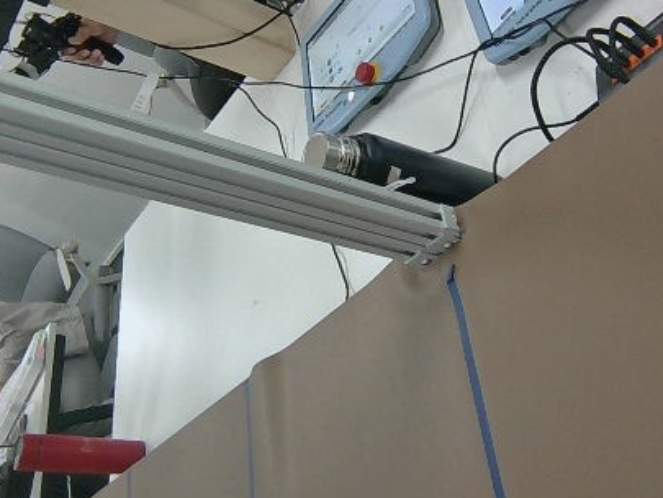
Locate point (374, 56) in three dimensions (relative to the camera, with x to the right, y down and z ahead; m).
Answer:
(0.059, -0.268, 1.038)

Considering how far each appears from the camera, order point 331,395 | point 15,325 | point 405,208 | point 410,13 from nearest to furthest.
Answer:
point 405,208
point 331,395
point 410,13
point 15,325

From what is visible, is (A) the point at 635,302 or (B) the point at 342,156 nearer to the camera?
(A) the point at 635,302

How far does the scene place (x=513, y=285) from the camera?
62.8 centimetres

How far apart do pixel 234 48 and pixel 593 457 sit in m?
0.97

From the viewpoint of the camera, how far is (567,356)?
1.866ft

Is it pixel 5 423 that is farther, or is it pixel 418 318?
pixel 5 423

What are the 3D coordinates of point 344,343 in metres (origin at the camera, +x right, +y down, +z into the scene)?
(0.015, 0.101, 0.824)

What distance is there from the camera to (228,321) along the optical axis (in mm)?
1331

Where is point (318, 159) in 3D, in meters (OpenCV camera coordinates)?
(-0.012, -0.084, 0.707)

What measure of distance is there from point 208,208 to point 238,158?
0.173ft

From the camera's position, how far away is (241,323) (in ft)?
4.22

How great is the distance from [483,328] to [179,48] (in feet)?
2.80

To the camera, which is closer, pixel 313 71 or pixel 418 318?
pixel 418 318

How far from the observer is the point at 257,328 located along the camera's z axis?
4.043 ft

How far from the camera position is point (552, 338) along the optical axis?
58.3 cm

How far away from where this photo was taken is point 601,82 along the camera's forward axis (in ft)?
2.24

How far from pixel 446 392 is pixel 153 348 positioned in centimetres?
104.2

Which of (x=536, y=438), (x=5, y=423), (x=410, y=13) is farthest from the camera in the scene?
(x=5, y=423)

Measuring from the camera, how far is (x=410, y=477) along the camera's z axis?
2.279 feet

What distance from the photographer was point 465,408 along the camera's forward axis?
0.65 meters

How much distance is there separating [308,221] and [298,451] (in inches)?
13.05

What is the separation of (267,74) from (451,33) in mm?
491
